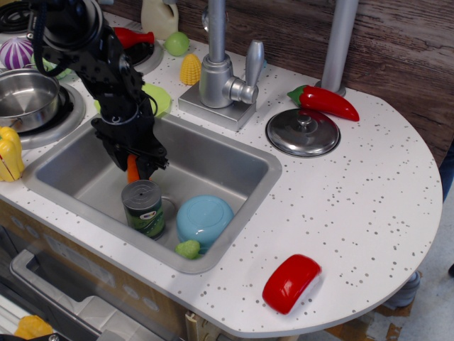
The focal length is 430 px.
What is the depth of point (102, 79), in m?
0.392
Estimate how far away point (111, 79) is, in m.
0.390
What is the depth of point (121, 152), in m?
0.535
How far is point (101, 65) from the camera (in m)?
0.359
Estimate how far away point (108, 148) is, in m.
0.511
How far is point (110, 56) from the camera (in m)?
0.365
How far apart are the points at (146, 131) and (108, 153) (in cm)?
6.2
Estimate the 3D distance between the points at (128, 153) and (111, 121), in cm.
10.8
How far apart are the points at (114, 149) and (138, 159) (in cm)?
4.0
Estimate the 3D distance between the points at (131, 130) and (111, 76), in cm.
9.4
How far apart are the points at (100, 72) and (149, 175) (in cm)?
17.2
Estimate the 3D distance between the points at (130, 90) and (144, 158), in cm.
10.0
